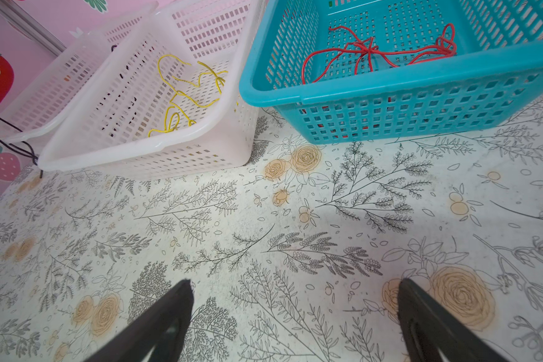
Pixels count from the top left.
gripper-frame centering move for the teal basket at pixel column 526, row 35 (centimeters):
right 20.1 / up 10.5
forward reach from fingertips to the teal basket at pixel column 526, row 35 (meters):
0.146
